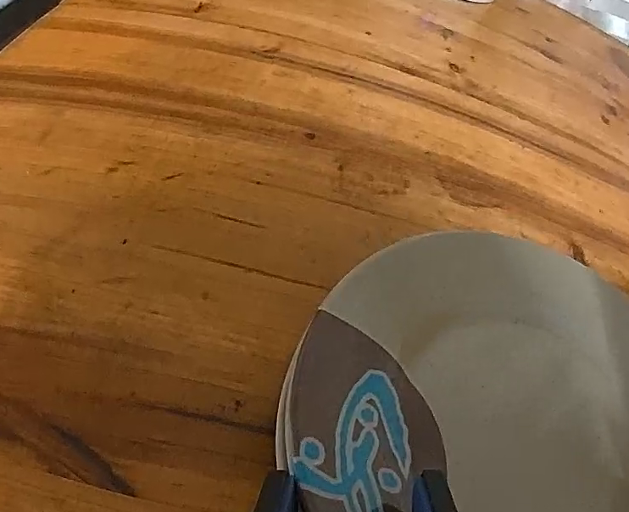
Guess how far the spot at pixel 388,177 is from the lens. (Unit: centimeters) 24.3 centimeters
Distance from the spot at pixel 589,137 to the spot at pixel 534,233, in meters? 0.153 meters
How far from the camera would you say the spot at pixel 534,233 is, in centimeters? 24.7 centimeters
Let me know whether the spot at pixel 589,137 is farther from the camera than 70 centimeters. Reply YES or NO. NO
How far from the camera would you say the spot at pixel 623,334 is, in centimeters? 16.7 centimeters
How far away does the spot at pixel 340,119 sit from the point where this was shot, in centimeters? 26.5 centimeters
